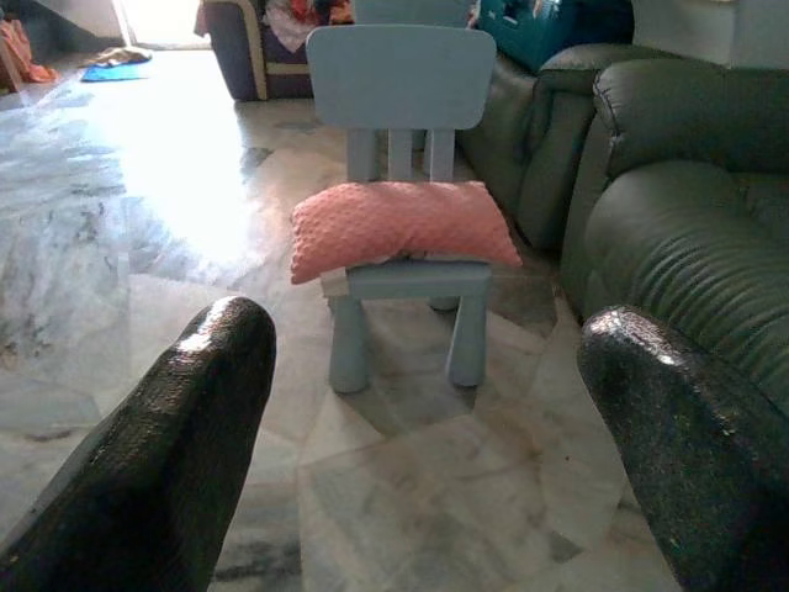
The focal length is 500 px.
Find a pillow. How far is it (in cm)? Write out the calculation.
Pixel: (349, 225)
Endpoints: (295, 235), (503, 218)
Size in pixels = √((503 − 295)² + (235 − 218)²) = 209 px
Physical size ≈ 40.6 cm
Depth = focal length × physical size / size in pixels = 500 × 40.6 / 209 = 97.1 cm
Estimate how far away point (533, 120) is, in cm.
134.6
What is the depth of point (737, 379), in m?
0.072
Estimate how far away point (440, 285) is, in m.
0.943
